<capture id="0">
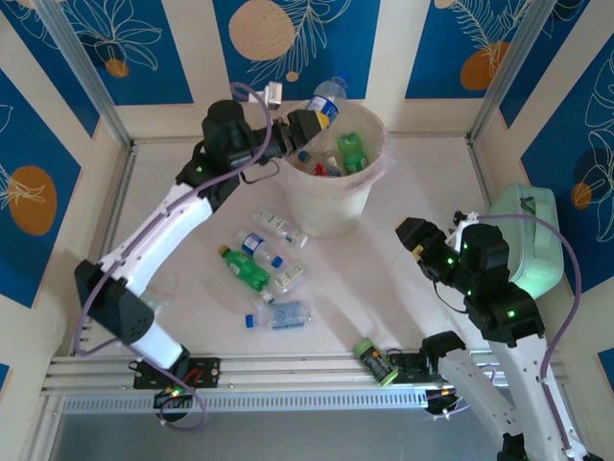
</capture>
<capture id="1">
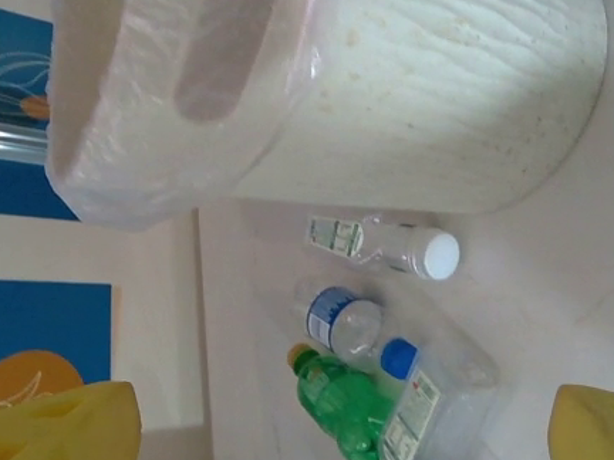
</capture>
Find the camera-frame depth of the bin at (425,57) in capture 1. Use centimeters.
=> 27.0 cm.
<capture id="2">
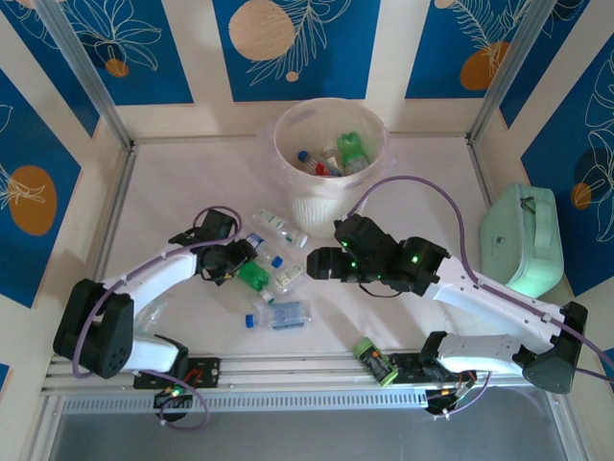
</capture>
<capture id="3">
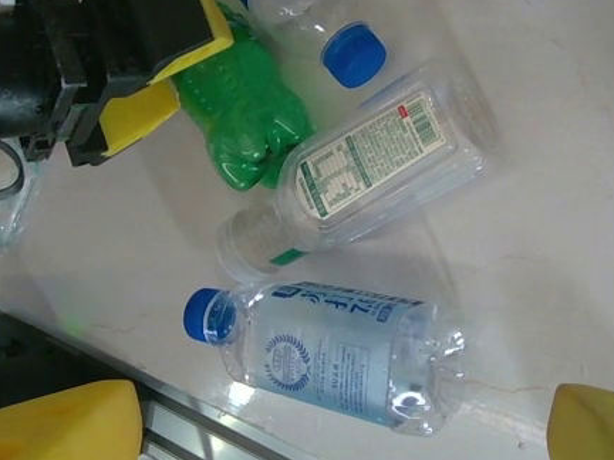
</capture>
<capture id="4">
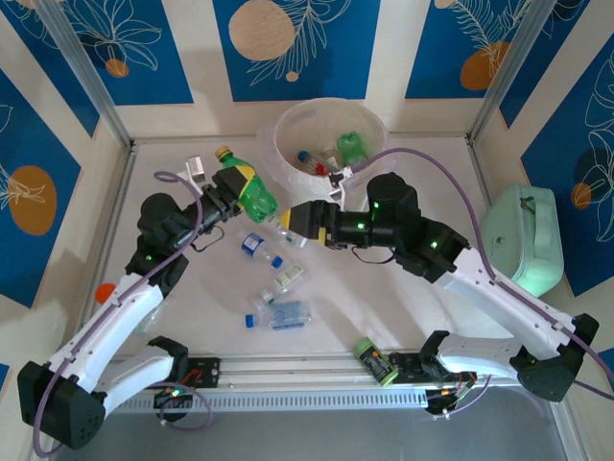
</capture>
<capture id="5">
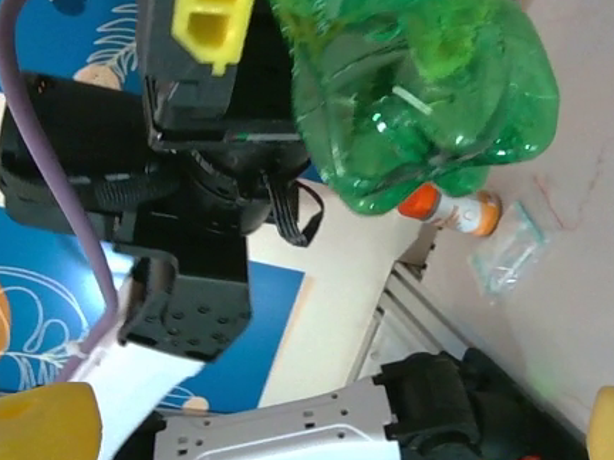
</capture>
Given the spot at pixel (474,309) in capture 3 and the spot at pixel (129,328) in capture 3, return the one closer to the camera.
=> The spot at pixel (474,309) in capture 3.
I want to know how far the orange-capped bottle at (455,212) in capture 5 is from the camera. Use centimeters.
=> 58.7 cm.
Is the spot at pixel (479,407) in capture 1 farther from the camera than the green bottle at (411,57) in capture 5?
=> Yep.
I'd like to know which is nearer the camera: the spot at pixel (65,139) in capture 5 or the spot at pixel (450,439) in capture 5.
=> The spot at pixel (65,139) in capture 5.
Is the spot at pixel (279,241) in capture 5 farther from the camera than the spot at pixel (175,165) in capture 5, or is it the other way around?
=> The spot at pixel (279,241) in capture 5.
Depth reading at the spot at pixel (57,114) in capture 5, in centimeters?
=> 23.2 cm.
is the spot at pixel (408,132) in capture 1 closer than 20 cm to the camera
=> Nope.
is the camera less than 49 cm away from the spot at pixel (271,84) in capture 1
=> Yep.
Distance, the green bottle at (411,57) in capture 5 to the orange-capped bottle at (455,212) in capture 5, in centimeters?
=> 48.9 cm.
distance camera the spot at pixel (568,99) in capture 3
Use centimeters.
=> 25.8 cm.
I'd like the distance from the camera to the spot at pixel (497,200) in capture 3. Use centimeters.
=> 27.7 cm.
